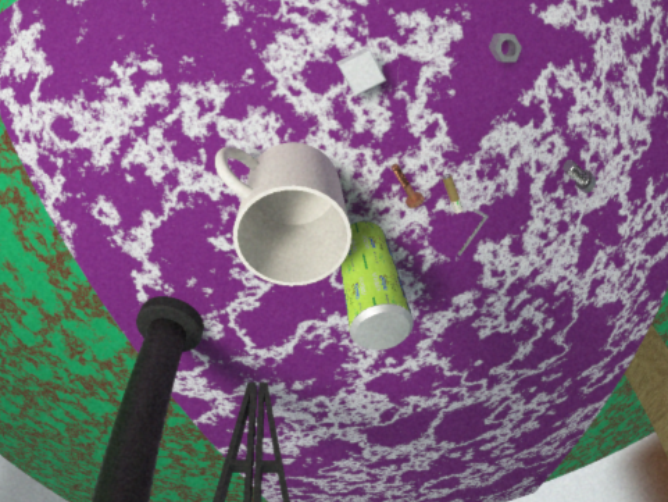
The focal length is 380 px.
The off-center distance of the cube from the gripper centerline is 72mm to the right.
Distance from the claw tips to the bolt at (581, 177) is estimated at 410mm.
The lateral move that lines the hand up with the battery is 180mm to the right.
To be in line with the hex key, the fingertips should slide 225mm to the right.
